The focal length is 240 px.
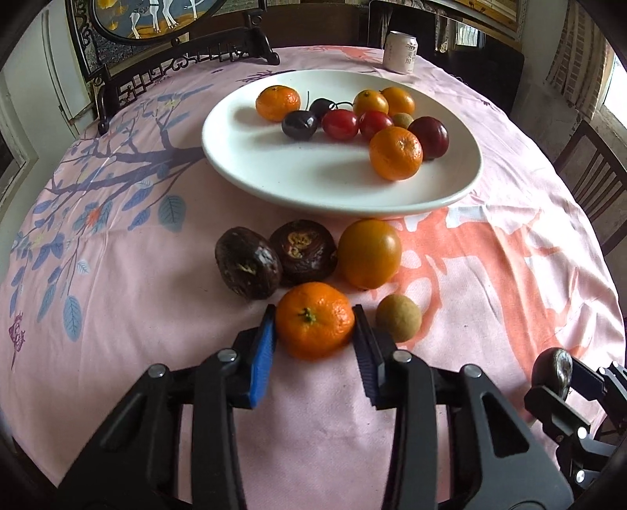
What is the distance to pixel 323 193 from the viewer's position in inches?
6.54

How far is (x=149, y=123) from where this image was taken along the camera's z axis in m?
0.262

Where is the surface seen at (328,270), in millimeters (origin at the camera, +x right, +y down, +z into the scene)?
(8, 11, 129)

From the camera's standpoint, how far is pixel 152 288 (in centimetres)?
13.3

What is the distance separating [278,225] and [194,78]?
45.1cm

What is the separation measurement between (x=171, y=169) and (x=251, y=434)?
0.745 ft

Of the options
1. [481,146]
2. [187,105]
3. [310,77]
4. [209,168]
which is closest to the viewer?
[209,168]

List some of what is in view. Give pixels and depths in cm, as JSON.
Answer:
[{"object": "mandarin", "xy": [314, 320], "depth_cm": 10.1}, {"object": "orange fruit", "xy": [369, 253], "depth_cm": 11.8}, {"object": "small tan fruit", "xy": [399, 318], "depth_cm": 10.9}, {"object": "white plate", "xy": [313, 184], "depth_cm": 17.2}]

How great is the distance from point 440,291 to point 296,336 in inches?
3.71

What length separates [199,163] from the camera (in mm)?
195

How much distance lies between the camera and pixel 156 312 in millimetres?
125

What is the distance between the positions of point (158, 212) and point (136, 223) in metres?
0.023

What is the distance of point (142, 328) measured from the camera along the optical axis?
4.66 inches

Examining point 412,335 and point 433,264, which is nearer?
point 412,335

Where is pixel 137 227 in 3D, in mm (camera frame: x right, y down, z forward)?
(-145, -18, 159)

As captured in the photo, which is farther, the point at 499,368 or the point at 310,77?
the point at 310,77

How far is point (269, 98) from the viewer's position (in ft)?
0.641

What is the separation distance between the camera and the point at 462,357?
11.2 cm
